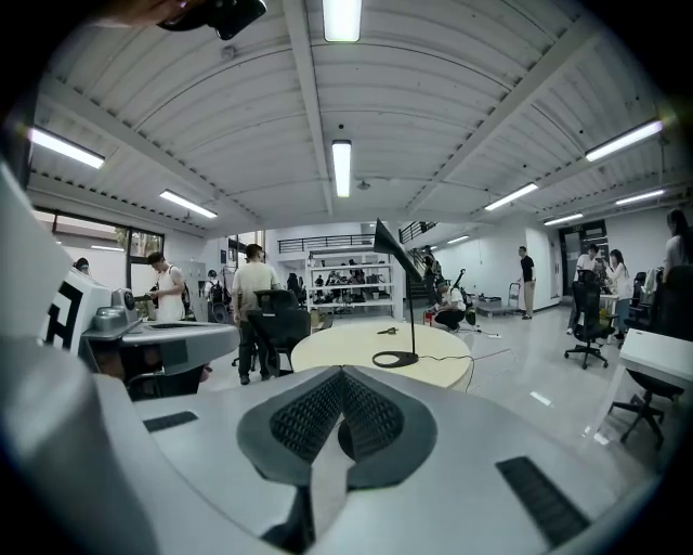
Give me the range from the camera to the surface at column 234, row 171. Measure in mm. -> 2022 millimeters
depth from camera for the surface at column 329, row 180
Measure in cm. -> 240.4 centimeters
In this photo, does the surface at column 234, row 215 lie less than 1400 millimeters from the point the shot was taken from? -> no
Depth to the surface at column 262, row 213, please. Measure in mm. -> 3723 millimeters
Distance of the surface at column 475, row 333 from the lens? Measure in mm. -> 2707 millimeters
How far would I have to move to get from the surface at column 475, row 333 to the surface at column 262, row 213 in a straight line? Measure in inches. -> 218.1 inches
